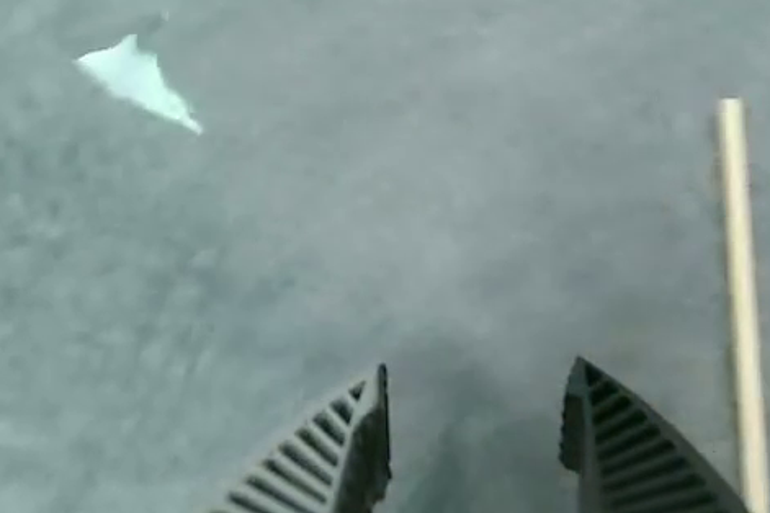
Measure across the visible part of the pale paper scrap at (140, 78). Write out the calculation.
Actual size ≈ 3.3 cm
Opposite edges: (106, 49), (201, 131)
Apparent size = √((201 - 106)² + (131 - 49)²) = 125 px
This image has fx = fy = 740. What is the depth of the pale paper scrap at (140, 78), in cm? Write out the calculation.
Distance = focal length · actual size / apparent size = 740 · 3.3 / 125 = 19.5 cm
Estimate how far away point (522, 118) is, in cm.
21.0
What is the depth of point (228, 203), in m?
0.186
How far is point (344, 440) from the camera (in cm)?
10.7
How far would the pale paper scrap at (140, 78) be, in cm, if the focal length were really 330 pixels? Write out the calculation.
Distance = focal length · actual size / apparent size = 330 · 3.3 / 125 = 8.7 cm
